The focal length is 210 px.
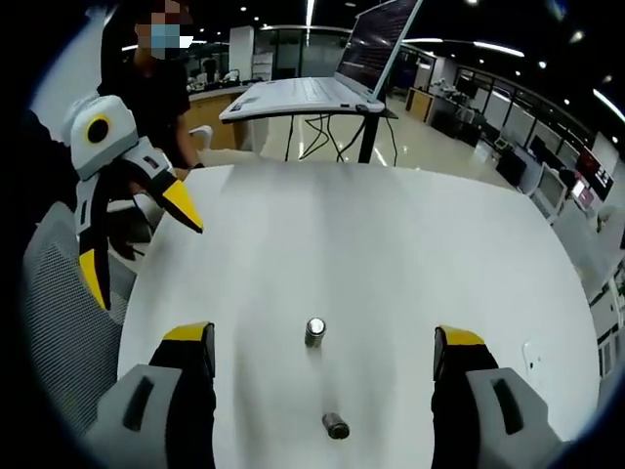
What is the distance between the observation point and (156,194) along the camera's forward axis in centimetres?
12.8

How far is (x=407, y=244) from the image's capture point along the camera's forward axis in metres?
0.290

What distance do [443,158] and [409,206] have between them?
9.678ft

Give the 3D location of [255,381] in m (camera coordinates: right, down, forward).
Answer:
(-0.063, 0.137, 0.157)

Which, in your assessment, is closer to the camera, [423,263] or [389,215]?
[423,263]

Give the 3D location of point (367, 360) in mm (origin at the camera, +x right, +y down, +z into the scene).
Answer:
(48, 123, 182)

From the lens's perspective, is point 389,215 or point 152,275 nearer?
point 152,275

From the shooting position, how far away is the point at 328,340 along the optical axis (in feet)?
0.637

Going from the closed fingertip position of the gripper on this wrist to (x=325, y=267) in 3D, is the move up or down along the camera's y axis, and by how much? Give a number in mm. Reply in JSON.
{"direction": "up", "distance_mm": 27}

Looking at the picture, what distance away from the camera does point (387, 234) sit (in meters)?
0.300

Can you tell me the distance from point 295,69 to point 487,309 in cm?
595.2

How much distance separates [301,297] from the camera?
22.4cm

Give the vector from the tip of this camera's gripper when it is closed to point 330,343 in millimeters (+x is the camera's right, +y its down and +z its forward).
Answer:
(6, 45, 67)

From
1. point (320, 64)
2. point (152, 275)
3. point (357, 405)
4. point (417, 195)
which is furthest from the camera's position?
point (320, 64)

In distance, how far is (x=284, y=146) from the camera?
2086 mm

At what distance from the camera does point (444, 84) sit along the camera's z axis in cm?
312.5

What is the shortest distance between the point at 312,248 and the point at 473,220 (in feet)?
1.139

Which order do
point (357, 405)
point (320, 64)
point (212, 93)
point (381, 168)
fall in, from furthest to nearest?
1. point (320, 64)
2. point (212, 93)
3. point (381, 168)
4. point (357, 405)

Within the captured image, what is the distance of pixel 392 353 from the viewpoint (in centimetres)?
18.7

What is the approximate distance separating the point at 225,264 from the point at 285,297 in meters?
0.090

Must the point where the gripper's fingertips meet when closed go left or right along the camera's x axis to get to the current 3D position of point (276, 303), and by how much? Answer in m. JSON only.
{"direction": "left", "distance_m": 0.052}

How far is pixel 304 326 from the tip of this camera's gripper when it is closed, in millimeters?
85

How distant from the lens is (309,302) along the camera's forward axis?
0.221 metres

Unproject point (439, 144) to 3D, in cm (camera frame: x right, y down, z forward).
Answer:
(209.8, -167.5, 293.7)

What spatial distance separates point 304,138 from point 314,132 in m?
0.248

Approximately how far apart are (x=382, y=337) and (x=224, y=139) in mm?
2034

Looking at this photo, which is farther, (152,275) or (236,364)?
(152,275)
